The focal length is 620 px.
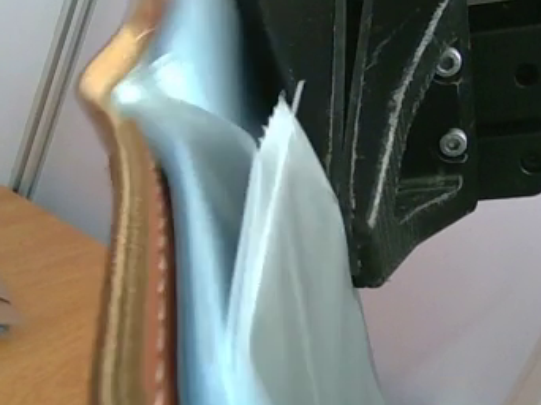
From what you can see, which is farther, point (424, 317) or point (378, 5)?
point (424, 317)

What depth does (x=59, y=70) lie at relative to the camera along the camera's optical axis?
96.5cm

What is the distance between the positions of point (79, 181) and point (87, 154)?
0.150 feet

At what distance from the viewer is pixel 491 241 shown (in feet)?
2.603

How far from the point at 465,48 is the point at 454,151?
2.5 cm

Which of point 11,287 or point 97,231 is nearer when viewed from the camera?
point 11,287

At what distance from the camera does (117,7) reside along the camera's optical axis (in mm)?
928

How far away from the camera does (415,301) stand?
0.841m

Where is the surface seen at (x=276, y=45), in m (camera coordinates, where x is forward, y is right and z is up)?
(0.143, 0.002, 0.036)

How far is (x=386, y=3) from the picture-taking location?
14.0 cm

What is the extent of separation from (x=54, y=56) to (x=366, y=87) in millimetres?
916

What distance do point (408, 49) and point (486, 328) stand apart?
76.4cm

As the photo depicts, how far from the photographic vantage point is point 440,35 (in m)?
0.133

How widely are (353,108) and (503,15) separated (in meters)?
0.065

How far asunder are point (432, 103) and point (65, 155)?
924mm

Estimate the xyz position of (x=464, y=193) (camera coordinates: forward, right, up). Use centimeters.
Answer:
(15.2, 4.9, 0.2)

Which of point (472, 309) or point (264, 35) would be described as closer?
point (264, 35)

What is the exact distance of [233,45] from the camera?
0.541 ft

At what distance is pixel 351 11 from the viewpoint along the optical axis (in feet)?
0.476

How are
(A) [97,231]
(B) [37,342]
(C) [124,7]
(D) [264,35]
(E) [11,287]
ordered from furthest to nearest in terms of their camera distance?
(A) [97,231] → (C) [124,7] → (E) [11,287] → (B) [37,342] → (D) [264,35]

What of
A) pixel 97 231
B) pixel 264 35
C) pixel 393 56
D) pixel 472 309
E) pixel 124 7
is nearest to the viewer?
pixel 393 56

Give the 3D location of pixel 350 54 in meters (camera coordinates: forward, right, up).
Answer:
(0.135, 0.018, 0.032)

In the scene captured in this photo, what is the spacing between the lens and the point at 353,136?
0.118 m
